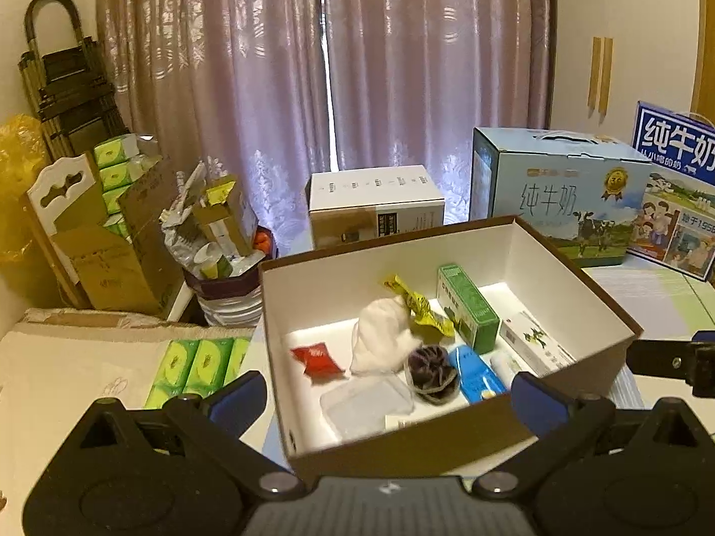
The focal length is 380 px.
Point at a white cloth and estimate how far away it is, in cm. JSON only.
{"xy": [382, 339], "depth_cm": 42.3}
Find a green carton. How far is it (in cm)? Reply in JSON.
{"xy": [467, 306], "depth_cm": 43.2}
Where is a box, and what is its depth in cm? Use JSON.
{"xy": [415, 450], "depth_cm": 26.9}
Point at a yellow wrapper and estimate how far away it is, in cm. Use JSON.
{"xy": [420, 309], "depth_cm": 43.4}
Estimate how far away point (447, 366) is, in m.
0.394
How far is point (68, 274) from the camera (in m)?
0.856
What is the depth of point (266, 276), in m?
0.417
